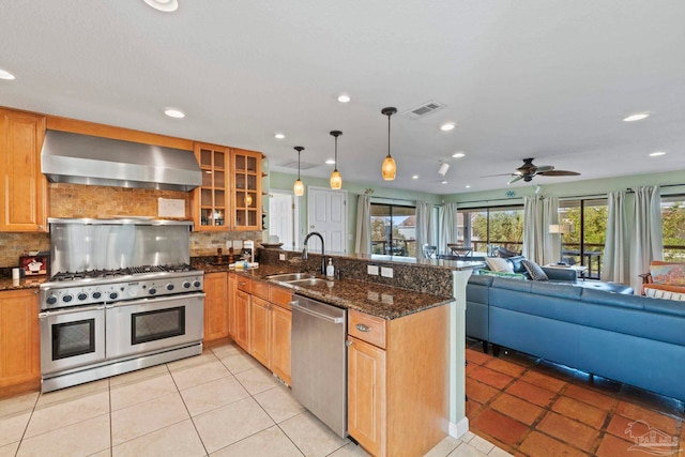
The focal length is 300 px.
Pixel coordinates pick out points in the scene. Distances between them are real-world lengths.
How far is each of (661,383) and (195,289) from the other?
416 centimetres

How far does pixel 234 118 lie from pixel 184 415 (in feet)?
8.38

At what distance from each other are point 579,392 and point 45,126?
5.33 meters

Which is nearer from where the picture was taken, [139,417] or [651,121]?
[139,417]

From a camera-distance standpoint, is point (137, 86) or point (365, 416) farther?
point (137, 86)

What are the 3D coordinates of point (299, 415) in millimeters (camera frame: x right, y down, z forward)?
(-322, 1393, 2234)

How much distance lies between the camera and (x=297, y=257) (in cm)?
354

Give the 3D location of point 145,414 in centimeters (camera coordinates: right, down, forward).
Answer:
(-147, 139, 224)

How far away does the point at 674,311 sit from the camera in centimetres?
224

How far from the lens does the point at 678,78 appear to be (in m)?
2.13

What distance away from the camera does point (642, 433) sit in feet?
6.67

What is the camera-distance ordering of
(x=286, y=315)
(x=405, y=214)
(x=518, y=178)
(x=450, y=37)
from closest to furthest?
1. (x=450, y=37)
2. (x=286, y=315)
3. (x=518, y=178)
4. (x=405, y=214)

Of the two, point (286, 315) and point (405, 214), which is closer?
point (286, 315)

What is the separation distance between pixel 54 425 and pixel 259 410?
1.41 meters

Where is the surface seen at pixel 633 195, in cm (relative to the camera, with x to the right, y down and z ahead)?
(597, -68, 617)

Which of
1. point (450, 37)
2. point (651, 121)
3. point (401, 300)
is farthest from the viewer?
point (651, 121)

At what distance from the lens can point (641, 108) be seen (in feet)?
8.75

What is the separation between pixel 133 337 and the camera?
2877mm

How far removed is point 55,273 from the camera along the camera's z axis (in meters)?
2.95

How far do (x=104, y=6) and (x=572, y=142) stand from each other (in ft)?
15.2

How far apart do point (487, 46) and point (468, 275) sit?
4.80 ft

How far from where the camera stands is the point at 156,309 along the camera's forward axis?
2990 mm

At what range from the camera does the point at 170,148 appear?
347 cm
